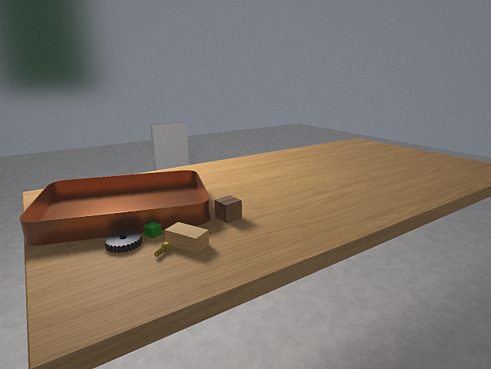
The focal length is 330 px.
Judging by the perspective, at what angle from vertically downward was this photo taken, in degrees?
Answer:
71
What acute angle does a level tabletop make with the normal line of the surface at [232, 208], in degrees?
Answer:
0
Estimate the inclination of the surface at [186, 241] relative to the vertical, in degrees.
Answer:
1
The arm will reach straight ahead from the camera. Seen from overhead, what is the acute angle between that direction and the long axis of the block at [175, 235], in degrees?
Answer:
61
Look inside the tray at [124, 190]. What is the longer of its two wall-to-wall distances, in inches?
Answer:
12
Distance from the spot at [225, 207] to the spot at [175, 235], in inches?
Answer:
5
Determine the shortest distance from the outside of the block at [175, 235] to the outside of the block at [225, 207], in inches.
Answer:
3
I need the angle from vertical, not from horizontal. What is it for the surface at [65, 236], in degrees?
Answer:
0
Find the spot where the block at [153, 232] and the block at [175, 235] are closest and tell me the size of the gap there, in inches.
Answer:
1
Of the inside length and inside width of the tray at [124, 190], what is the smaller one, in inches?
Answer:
9
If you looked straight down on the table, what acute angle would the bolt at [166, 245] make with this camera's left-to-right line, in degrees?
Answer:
68
